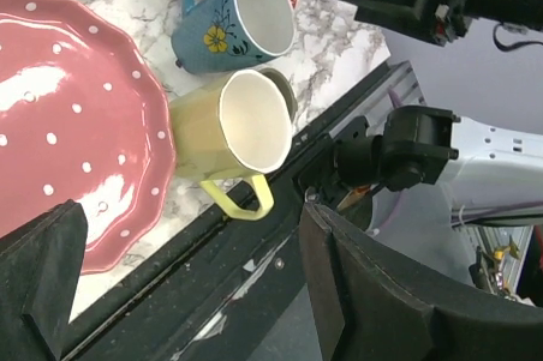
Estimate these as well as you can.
- What is the depth gap between the gripper fingertips and the pink dotted plate seen at 21,104, along the approach direction only? (in mm) Number only.
= 144
- Could you estimate how far the mug seen at 224,120 is from the camera? (in mm) Number only.
= 372
- How far must I translate sideways so my jaws align with the pink dotted plate seen at 21,104? (in mm) Number only. Use signs: + is left.
= 120
- Should the hand be moved left or right to match up with the mug seen at 224,120?
= right
